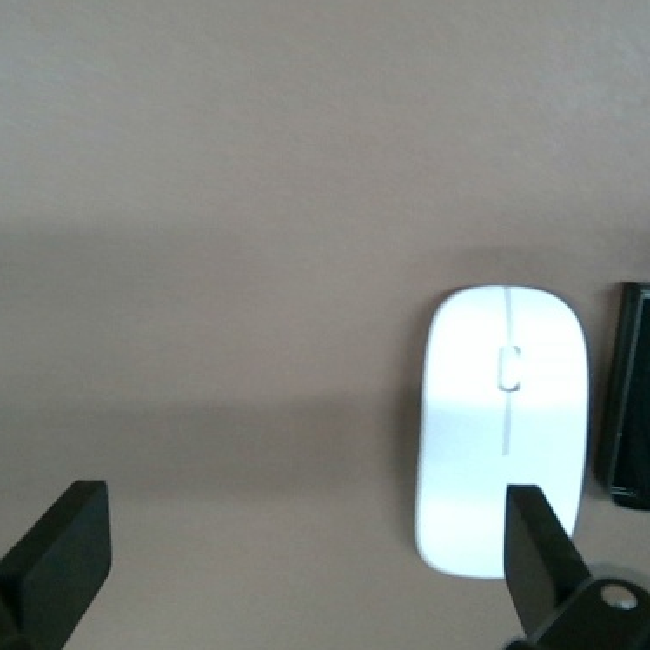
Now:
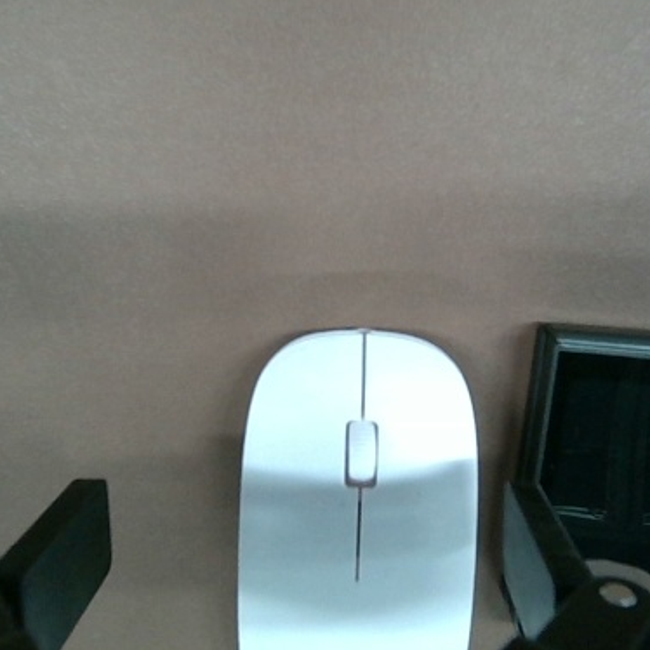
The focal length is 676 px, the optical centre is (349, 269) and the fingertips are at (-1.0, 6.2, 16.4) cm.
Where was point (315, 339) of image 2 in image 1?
[472, 291]
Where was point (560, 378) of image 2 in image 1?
[644, 317]
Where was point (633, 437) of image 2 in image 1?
out of view
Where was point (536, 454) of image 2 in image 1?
[625, 374]
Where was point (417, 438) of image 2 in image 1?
[546, 359]
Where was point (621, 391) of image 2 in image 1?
out of view
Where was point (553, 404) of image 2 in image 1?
[639, 336]
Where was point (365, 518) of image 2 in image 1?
[512, 414]
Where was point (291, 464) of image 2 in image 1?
[459, 379]
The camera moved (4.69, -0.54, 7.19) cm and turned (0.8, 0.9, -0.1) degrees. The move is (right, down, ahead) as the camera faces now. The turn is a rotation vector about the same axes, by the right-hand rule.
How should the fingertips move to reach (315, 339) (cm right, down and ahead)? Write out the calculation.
Match in image 1: (472, 291)
Lens distortion: small
Corrected for the turn = (472, 291) rotated by (-0.8, -0.9, 0.1) degrees = (461, 301)
Shift in x = 461 - 315 = 146 px
Pixels from centre = 461 - 349 = 112 px
Depth = (focal length × move right - pixels from centre × move ahead) / shift = (676 × 4.69 - 112 × 7.19) / 146 = (3170.44 - 805.28) / 146 = 2365.16 / 146 = 16.2 cm
Right of the camera = (x - centre x) × depth / focal length = (315 - 349) × 16.2 / 676 = -0.8 cm
Down from the camera = (y - centre y) × depth / focal length = (339 - 269) × 16.2 / 676 = 1.7 cm
Offset = (right, down, depth) - fingertips = (-0.8, 1.7, 16.2) - (-1.0, 6.2, 16.4) = (0.2, -4.5, -0.2) cm
Between the fingers? no
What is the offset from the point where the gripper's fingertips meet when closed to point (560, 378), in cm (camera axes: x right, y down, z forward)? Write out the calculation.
Match in image 1: (644, 317)
Lens distortion: small
Corrected for the turn = (644, 317) rotated by (-0.8, -0.9, 0.1) degrees = (632, 327)
Shift in x = 632 - 560 = 72 px
Pixels from centre = 632 - 349 = 283 px
Depth = (focal length × move right - pixels from centre × move ahead) / shift = (676 × 4.69 - 283 × 7.19) / 72 = (3170.44 - 2034.77) / 72 = 1135.67 / 72 = 15.8 cm
Right of the camera = (x - centre x) × depth / focal length = (560 - 349) × 15.8 / 676 = 4.9 cm
Down from the camera = (y - centre y) × depth / focal length = (378 - 269) × 15.8 / 676 = 2.5 cm
Offset = (right, down, depth) - fingertips = (4.9, 2.5, 15.8) - (-1.0, 6.2, 16.4) = (5.9, -3.7, -0.6) cm
Between the fingers? no
